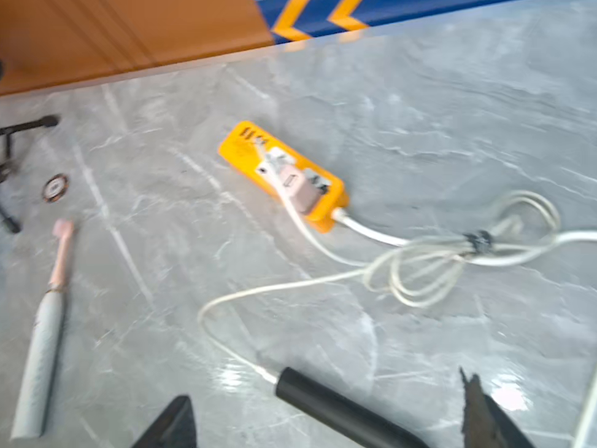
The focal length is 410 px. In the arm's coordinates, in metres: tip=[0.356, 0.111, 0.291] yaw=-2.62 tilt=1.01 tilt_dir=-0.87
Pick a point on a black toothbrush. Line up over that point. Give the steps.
Black toothbrush: pixel (355, 421)
Spot straight below the gripper: (431, 432)
Error right in the image ≈ -0.057 m
Error up in the image ≈ 0.006 m
Image right, in the arm's axes = (cos(yaw), sin(yaw)) = (cos(-2.62), sin(-2.62)) = (-0.867, -0.498)
Image up, in the arm's axes = (-sin(yaw), cos(yaw)) = (0.498, -0.867)
Move = error right × image right + error up × image up = -0.057 × (-0.867, -0.498) + 0.006 × (0.498, -0.867) = (0.052, 0.023) m
Target = tip + move = (0.356, 0.111) + (0.052, 0.023) = (0.408, 0.134) m
Length of the move = √(0.052² + 0.023²) = 0.057 m
Lined up to begin with (within 0.02 m)? 0.057 ≥ 0.02, so no
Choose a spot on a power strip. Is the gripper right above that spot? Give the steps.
Power strip: pixel (236, 154)
Spot straight below the gripper: (431, 432)
Error right in the image ≈ -0.186 m
Error up in the image ≈ 0.254 m
Image right, in the arm's axes = (cos(yaw), sin(yaw)) = (cos(-2.62), sin(-2.62)) = (-0.867, -0.498)
Image up, in the arm's axes = (-sin(yaw), cos(yaw)) = (0.498, -0.867)
Move = error right × image right + error up × image up = -0.186 × (-0.867, -0.498) + 0.254 × (0.498, -0.867) = (0.288, -0.128) m
Target = tip + move = (0.356, 0.111) + (0.288, -0.128) = (0.644, -0.017) m
Length of the move = √(0.288² + (-0.128)²) = 0.315 m
Lined up (within 0.02 m)? 0.315 ≥ 0.02, so no
